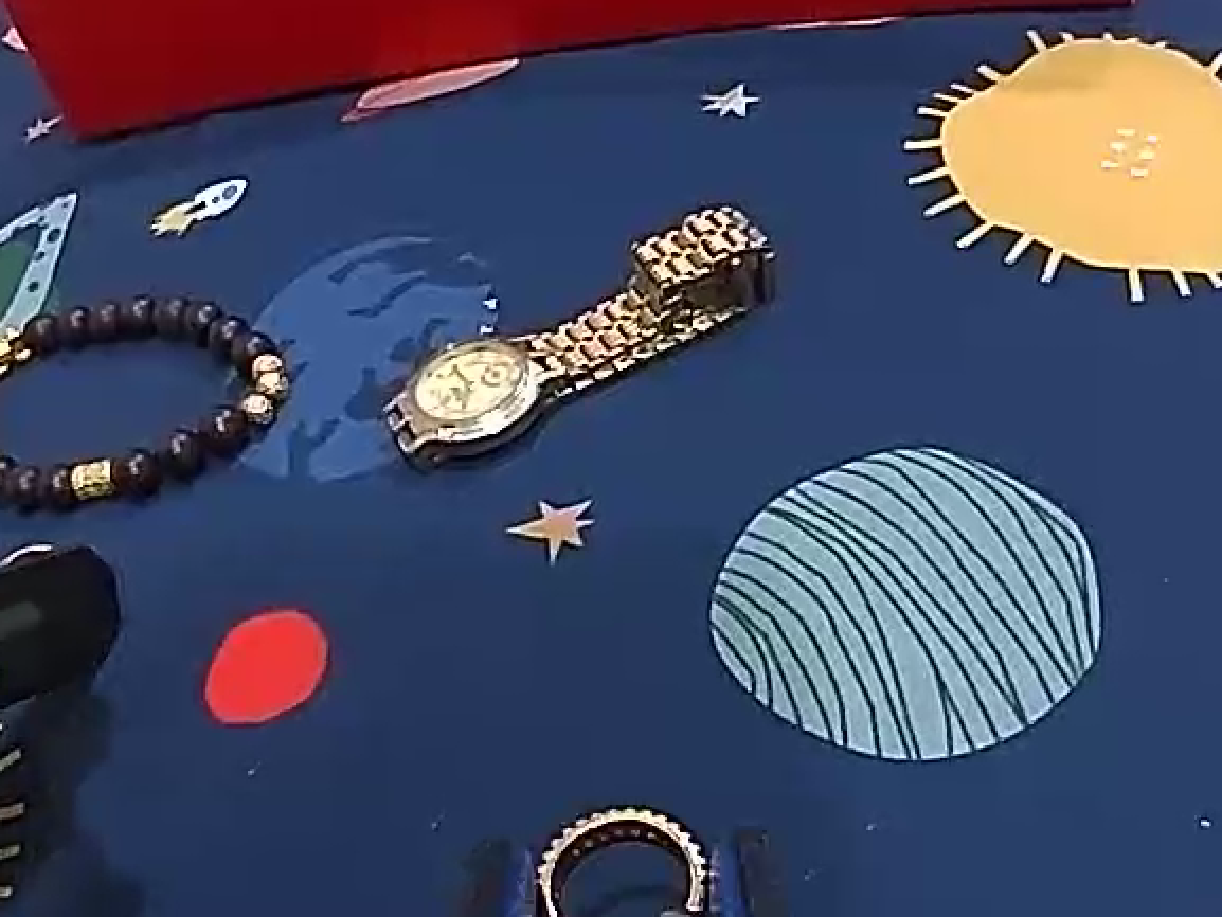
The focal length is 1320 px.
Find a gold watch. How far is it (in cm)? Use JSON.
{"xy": [706, 267], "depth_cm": 19.4}
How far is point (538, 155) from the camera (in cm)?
23.3
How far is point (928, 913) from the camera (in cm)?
13.8
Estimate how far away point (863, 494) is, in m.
0.175
